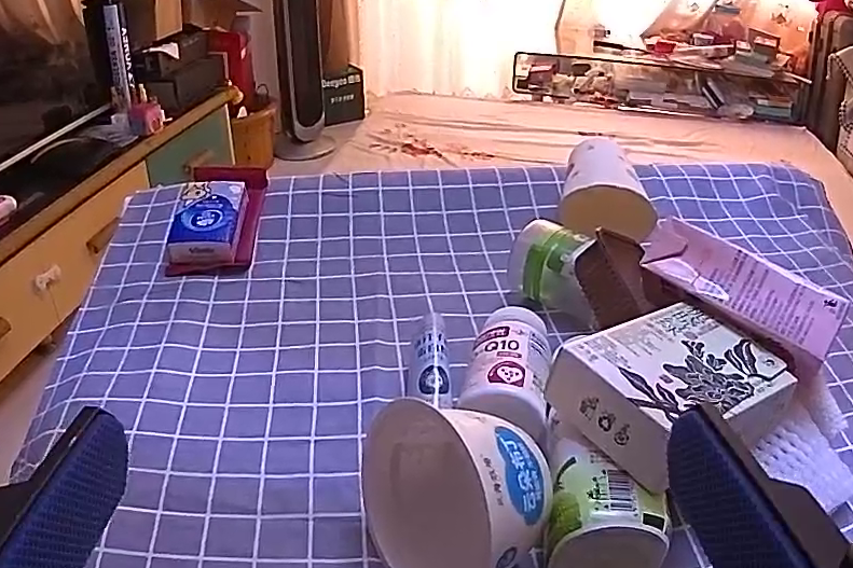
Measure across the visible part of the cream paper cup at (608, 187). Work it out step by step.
Actual span ≈ 6.6 cm
Edge pixels: (564, 179), (646, 194)
Apparent span = √((646 - 564)² + (194 - 179)²) = 83 px
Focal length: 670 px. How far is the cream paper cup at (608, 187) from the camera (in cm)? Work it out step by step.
Distance from the camera = focal length × actual span / apparent span = 670 × 6.6 / 83 = 53.3 cm
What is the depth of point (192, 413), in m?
0.374
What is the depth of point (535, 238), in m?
0.453
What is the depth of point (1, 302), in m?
1.323
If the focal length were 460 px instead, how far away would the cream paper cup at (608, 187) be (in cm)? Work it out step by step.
Distance from the camera = focal length × actual span / apparent span = 460 × 6.6 / 83 = 36.6 cm
